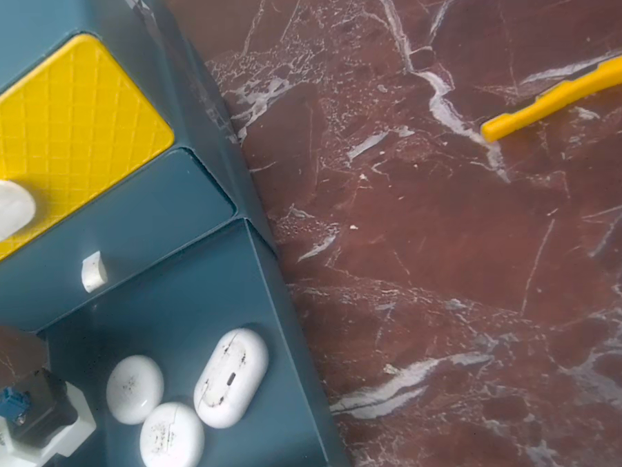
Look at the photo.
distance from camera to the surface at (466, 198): 34.8 centimetres.
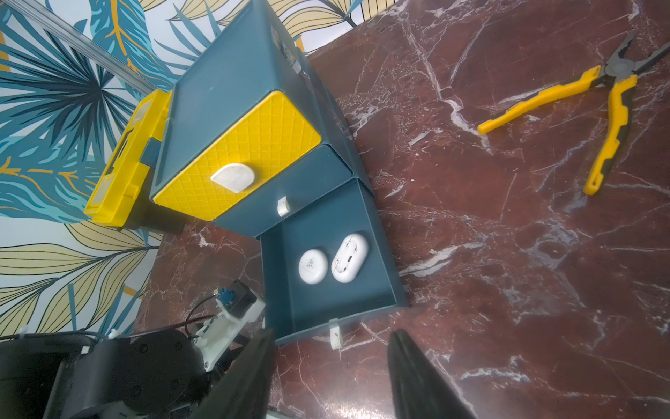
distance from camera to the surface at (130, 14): 60.1 centimetres.
